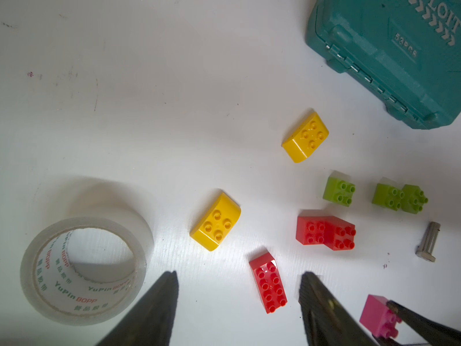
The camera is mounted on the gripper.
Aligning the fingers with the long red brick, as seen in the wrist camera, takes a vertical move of 143 mm down.
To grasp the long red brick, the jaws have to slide right.
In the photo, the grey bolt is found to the right of the gripper.
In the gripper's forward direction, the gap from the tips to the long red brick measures 96 mm.
